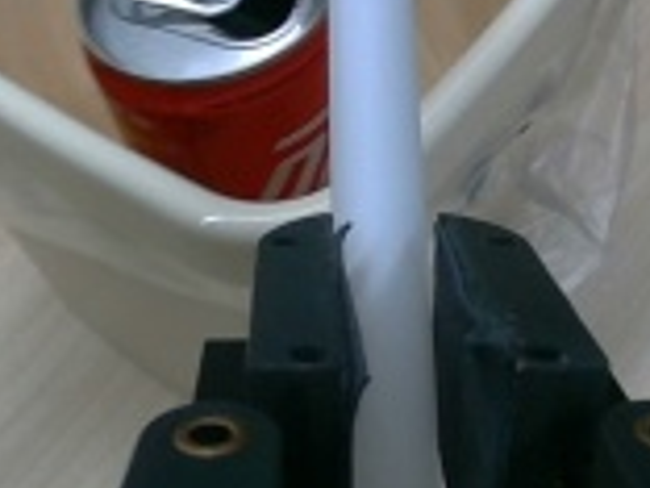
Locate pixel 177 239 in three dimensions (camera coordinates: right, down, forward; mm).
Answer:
(-27, -1, 164)

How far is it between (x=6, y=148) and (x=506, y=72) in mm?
102

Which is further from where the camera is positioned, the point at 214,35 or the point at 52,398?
the point at 52,398

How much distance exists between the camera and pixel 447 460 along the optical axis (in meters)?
0.091

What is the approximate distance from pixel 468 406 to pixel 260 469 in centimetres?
2.6

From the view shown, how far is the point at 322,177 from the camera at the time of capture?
0.665 ft

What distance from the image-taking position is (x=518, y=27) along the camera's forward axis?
179mm

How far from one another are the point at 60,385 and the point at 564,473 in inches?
10.09

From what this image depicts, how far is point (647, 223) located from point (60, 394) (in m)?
0.214

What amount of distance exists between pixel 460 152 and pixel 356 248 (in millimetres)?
83

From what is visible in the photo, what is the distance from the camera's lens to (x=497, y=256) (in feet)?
0.313

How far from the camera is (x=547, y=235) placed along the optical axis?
0.222 metres

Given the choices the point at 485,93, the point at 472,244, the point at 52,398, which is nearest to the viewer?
the point at 472,244

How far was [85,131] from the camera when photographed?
16.9cm

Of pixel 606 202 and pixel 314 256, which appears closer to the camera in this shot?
pixel 314 256

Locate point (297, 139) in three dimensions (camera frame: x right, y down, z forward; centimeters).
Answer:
(-0.6, -2.2, 18.9)

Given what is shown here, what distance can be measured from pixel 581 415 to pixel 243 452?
29 mm

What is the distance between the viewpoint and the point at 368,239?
9.8 cm

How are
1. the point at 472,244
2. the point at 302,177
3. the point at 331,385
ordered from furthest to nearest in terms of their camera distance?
1. the point at 302,177
2. the point at 472,244
3. the point at 331,385

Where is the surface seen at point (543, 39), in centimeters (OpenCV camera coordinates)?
(4.5, -4.2, 18.7)

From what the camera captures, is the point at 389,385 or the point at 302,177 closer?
the point at 389,385

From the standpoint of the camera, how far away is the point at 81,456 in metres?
0.292

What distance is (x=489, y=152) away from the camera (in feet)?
0.632
